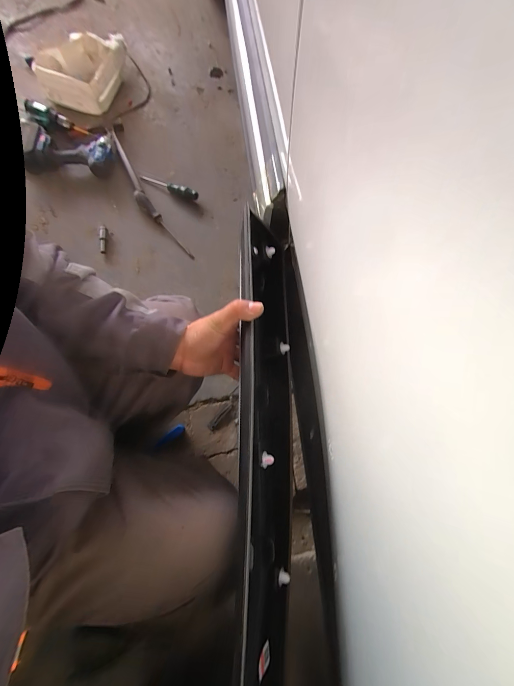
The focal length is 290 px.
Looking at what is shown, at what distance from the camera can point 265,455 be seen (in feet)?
1.037

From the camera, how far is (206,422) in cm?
71.2

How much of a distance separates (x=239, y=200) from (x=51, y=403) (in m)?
0.802

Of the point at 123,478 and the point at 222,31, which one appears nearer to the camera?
the point at 123,478

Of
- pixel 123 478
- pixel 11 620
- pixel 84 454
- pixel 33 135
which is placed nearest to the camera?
pixel 11 620

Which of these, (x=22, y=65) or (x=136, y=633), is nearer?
(x=136, y=633)

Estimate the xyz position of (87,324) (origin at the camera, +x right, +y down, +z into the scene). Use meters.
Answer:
(-0.201, -0.021, 0.341)

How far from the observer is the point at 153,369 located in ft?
1.161

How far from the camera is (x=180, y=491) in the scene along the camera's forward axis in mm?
353

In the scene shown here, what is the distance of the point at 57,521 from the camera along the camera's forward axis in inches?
11.43

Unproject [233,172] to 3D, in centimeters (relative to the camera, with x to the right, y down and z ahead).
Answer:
(-7.6, -54.3, 92.1)

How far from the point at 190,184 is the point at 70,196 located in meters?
0.359

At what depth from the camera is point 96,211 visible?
2.781 ft

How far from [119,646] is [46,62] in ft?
5.087

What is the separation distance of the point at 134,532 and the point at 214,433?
39.0cm

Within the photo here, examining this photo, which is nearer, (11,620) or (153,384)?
(11,620)

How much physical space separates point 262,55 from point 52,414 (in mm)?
601

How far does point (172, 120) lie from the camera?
96.6 centimetres

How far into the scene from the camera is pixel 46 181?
86.8 cm

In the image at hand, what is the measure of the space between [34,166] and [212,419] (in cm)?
90.4

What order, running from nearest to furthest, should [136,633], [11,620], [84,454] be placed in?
[11,620] → [84,454] → [136,633]

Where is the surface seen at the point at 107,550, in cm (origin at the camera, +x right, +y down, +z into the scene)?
(-16.3, 22.6, 31.5)

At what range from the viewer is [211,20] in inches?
41.69
